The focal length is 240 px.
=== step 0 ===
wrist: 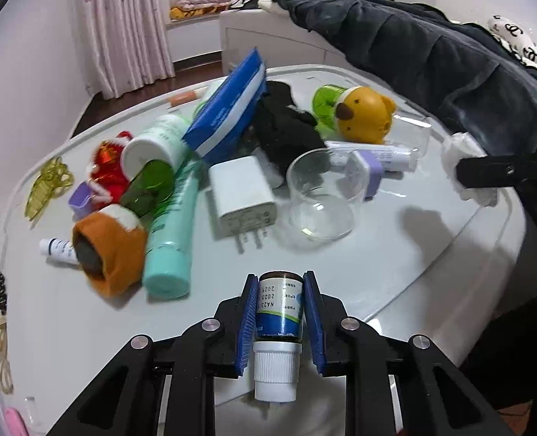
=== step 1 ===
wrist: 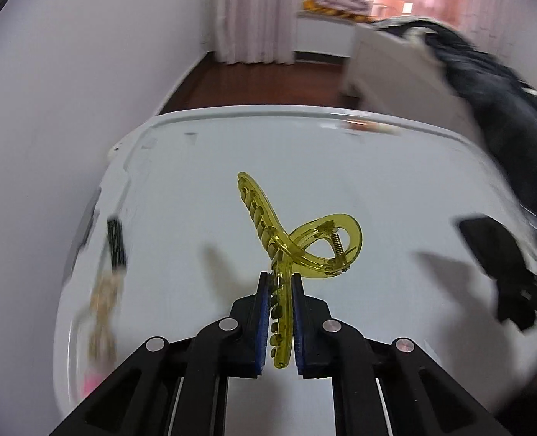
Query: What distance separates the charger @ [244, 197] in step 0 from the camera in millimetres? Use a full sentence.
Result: The estimated depth of the charger @ [244, 197] in step 0 from the camera is 150 millimetres.
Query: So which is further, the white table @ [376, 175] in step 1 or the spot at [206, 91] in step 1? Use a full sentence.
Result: From the camera's viewpoint, the farther of the white table @ [376, 175] in step 1 and the spot at [206, 91] in step 1 is the spot at [206, 91] in step 1.
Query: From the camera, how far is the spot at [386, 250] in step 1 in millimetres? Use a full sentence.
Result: The z-distance from the camera to the spot at [386, 250] in step 1 is 199 millimetres.
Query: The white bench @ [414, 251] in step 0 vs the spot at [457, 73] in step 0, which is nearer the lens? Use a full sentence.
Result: Of the white bench @ [414, 251] in step 0 and the spot at [457, 73] in step 0, the camera is closer to the white bench @ [414, 251] in step 0.
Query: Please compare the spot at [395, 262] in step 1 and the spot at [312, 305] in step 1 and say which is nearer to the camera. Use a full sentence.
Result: In the depth comparison of the spot at [395, 262] in step 1 and the spot at [312, 305] in step 1, the closer one is the spot at [312, 305] in step 1.
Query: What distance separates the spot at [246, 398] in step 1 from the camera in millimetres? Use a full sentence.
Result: The spot at [246, 398] in step 1 is at a depth of 125 millimetres.
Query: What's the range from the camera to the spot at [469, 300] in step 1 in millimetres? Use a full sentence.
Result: The spot at [469, 300] in step 1 has a depth from the camera of 163 millimetres.
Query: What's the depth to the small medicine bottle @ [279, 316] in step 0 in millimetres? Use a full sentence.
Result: The picture puts the small medicine bottle @ [279, 316] in step 0 at a depth of 100 millimetres.
